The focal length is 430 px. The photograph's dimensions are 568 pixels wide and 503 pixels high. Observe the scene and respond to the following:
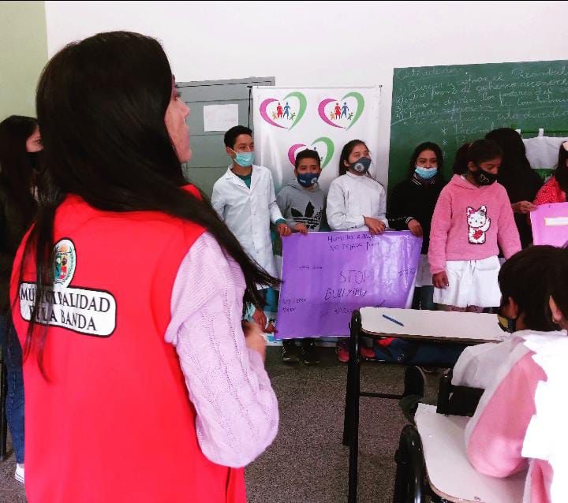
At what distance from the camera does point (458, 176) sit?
2.67 m

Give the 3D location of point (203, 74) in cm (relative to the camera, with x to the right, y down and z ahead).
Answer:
(-68, -150, 363)

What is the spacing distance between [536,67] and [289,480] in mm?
3216

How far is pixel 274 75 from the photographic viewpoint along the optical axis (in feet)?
11.5

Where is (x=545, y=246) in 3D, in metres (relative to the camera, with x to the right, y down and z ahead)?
(0.75, -0.01, 1.22)

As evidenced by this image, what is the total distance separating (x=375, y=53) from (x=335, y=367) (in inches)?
94.9

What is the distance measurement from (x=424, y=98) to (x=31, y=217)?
9.32 ft

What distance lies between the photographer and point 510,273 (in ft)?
4.10

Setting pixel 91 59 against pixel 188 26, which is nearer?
pixel 91 59

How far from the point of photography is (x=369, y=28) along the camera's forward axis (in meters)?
3.30

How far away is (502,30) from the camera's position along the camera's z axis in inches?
123

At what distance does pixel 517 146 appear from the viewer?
117 inches

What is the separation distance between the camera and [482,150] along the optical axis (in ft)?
8.27

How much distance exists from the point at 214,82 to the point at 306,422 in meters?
2.77

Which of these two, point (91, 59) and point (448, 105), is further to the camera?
point (448, 105)

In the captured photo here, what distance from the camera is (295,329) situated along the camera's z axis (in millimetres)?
3055

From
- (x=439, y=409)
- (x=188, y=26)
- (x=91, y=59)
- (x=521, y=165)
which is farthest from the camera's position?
(x=188, y=26)

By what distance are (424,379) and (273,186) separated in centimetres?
194

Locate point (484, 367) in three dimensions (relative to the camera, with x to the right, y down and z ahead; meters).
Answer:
(0.58, 0.34, 1.25)

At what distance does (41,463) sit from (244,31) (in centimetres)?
352

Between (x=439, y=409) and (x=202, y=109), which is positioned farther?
(x=202, y=109)

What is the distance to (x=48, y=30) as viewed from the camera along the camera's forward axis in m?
3.86

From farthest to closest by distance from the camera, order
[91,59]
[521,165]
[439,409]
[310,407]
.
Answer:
[521,165], [310,407], [439,409], [91,59]
